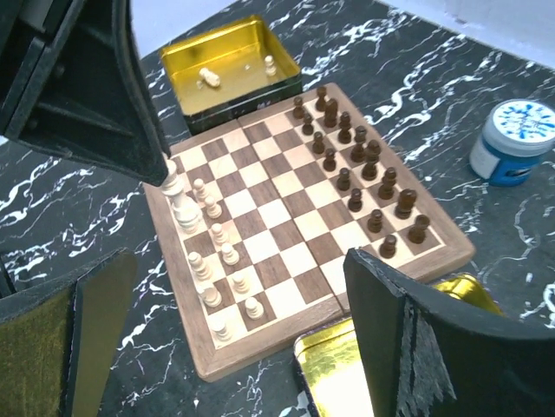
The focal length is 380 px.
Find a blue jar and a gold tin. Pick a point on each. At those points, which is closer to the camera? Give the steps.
Blue jar: pixel (523, 126), depth: about 37.3 cm
Gold tin: pixel (230, 49), depth: about 60.9 cm
Depths: 37.3 < 60.9
Answer: blue jar
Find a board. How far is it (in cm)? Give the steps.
Position in the image: (288, 221)
Edge pixels: (169, 274), (403, 165)
Apparent size = sqrt((403 - 169)^2 + (274 - 165)^2) = 258 px
Physical size: about 28.3 cm
Depth = focal length * physical size / apparent size = 380 * 28.3 / 258 = 41.7 cm
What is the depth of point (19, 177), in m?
0.543
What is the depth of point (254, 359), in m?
0.347
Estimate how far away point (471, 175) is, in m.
0.432
